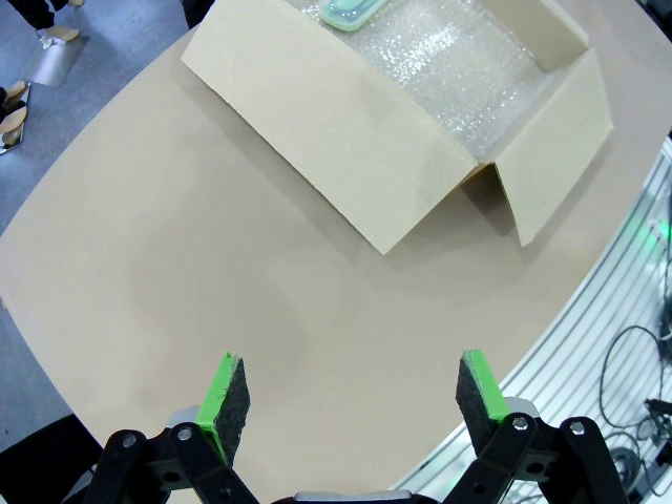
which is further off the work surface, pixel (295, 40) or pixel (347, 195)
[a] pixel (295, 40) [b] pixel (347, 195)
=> a
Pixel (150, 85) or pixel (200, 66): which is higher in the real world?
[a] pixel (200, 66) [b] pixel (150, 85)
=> a
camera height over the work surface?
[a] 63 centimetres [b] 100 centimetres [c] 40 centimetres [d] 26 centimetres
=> c
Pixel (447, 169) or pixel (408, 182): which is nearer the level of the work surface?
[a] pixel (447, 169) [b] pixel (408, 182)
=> b
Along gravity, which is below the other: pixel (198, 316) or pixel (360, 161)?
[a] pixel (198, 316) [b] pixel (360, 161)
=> a
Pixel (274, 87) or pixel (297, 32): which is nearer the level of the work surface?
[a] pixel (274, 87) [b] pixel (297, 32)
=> a
